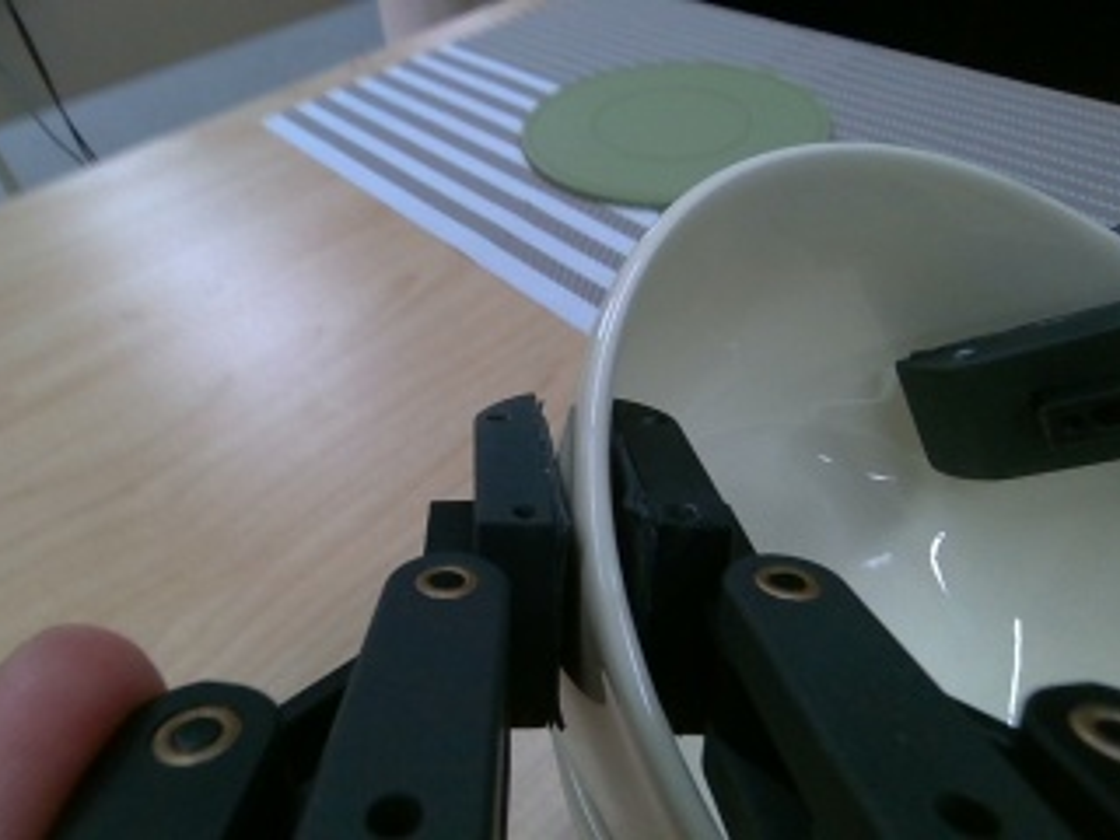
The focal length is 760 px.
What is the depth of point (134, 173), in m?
0.445
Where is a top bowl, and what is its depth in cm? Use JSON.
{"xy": [883, 264], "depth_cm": 13.7}
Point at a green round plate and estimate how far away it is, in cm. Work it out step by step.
Position in the image: (673, 127)
Opposite edges: (522, 145), (830, 124)
Apparent size = sqrt((830 - 522)**2 + (145 - 124)**2) = 309 px
Physical size ~ 15.9 cm
Depth = focal length * physical size / apparent size = 760 * 15.9 / 309 = 39.1 cm
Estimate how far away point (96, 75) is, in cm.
137.7
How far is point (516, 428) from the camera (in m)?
0.096
